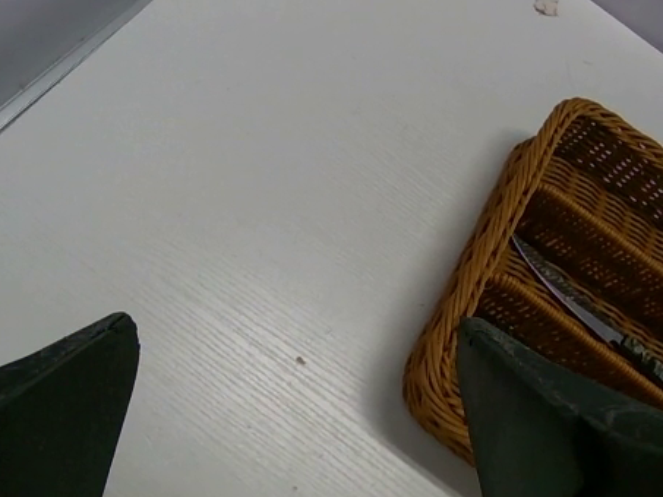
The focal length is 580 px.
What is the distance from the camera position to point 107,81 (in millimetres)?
412

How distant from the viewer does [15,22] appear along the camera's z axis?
388mm

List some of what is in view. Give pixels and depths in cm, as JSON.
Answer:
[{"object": "tray", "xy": [489, 243], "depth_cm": 38.0}]

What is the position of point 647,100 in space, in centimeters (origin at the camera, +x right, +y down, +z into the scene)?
(31.0, -14.6, 57.2)

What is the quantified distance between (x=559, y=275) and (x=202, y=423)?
0.294 m

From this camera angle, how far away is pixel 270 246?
1.319 feet

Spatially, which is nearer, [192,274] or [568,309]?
[192,274]

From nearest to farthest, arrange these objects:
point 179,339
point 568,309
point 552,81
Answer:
1. point 179,339
2. point 568,309
3. point 552,81

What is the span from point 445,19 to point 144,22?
26.6 cm

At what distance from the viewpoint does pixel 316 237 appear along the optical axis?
415 mm

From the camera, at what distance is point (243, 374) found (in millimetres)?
366

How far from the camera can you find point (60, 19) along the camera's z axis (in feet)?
1.396

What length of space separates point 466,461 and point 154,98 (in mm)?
336

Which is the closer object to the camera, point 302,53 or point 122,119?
point 122,119

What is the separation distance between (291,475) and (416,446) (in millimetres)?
87

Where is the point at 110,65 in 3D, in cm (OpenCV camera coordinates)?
(-16.2, -13.4, 41.7)

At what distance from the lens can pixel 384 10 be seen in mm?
511

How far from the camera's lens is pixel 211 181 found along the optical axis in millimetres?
407
